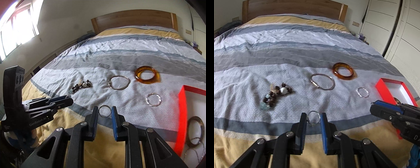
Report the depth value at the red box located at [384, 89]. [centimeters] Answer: 24.8
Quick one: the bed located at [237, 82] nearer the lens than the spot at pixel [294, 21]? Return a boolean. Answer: true
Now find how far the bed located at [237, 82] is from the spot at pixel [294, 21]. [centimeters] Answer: 113.0
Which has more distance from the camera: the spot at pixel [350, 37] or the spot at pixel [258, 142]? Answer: spot at pixel [350, 37]
